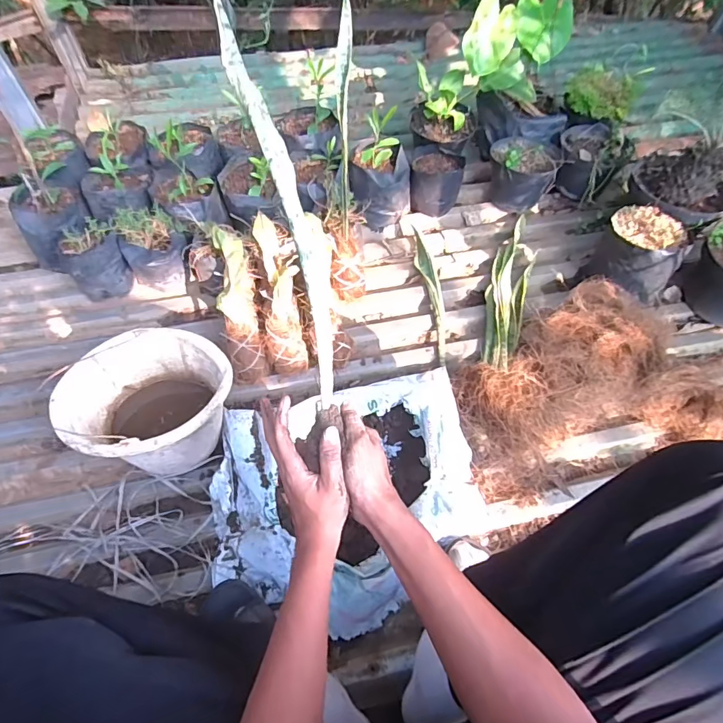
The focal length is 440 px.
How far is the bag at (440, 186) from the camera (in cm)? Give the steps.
Edges: (436, 150), (436, 217)
Real size ≈ 17.1 cm
Size in the image = 217 - 150 = 67 px
Distance from the camera = focal length × real size / size in the image = 440 × 17.1 / 67 = 112.3 cm
